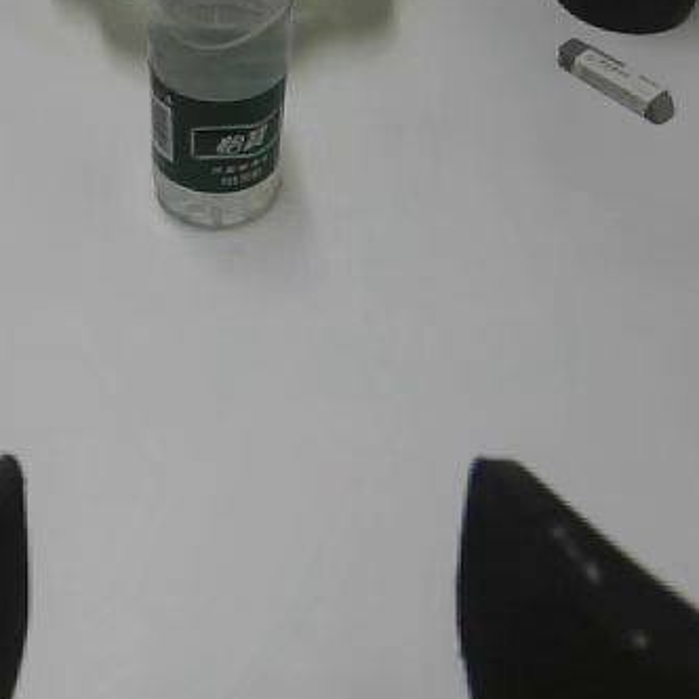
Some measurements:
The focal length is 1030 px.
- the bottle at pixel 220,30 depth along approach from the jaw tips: 0.296 m
